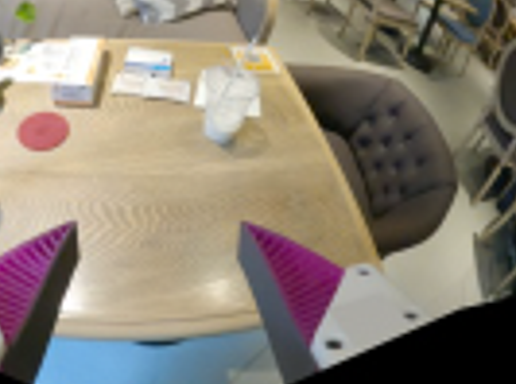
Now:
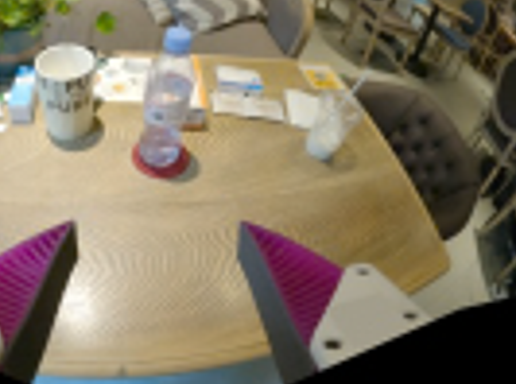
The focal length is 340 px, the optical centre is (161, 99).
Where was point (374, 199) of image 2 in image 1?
[278, 191]
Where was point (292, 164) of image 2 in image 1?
[179, 145]
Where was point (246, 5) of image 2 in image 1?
out of view
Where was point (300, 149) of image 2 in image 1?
[196, 130]
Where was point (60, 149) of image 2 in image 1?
out of view
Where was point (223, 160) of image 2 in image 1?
[102, 137]
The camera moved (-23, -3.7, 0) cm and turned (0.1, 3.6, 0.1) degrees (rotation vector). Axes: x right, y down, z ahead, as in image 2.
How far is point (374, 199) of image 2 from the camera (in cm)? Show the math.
Match in image 1: (278, 191)
Lens distortion: too large to triangulate
Depth ≈ 49.6 cm
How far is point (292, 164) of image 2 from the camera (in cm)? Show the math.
Match in image 1: (179, 145)
Lens distortion: too large to triangulate
Depth ≈ 54.8 cm
